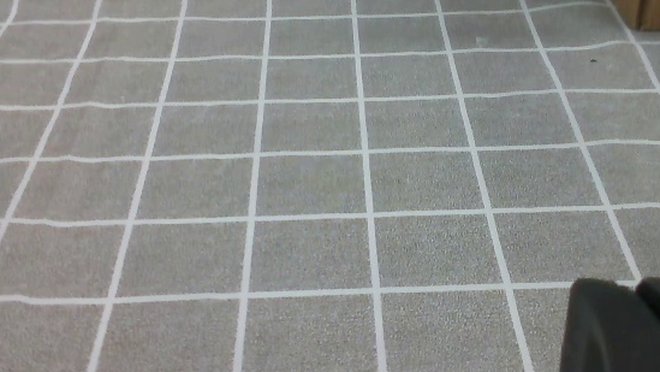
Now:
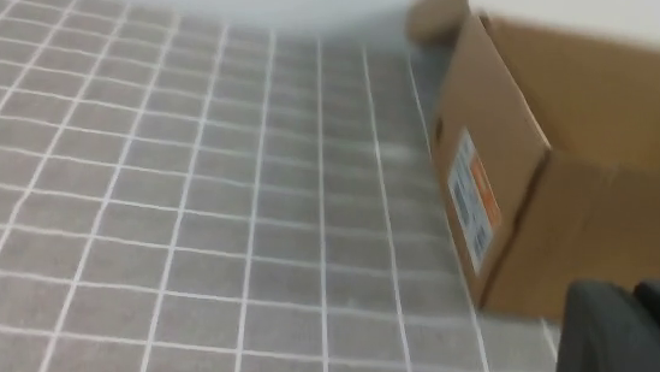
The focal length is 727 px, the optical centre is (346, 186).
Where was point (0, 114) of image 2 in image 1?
out of view
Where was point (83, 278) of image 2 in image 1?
[179, 55]
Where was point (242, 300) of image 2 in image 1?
[354, 55]
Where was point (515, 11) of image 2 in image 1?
out of view
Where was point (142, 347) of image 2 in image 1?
[254, 106]
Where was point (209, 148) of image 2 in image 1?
out of view
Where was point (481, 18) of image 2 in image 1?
out of view
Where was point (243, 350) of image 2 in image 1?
[365, 98]
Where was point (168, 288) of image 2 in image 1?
[272, 53]
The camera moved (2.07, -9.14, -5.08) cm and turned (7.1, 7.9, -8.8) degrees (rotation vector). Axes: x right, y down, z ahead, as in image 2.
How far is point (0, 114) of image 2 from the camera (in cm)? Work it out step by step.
Same point in image 1: out of view, so can't triangulate
Depth by eye ≈ 53.5 cm
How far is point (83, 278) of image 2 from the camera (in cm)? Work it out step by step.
Same point in image 1: (179, 55)
Lens distortion: small
Corrected for the turn = (179, 55) rotated by (-7.1, -7.9, 8.8) degrees = (89, 111)
Disparity in y = 111 − 278 = -167 px
Pixels from centre = 111 − 186 = -75 px
Depth = (focal length × move down − pixels from centre × move ahead) ÷ disparity = (727 × (-9.14) − (-75) × (-5.08)) ÷ (-167) = (-6644.78 − 381) ÷ (-167) = -7025.78 ÷ (-167) = 42.1 cm
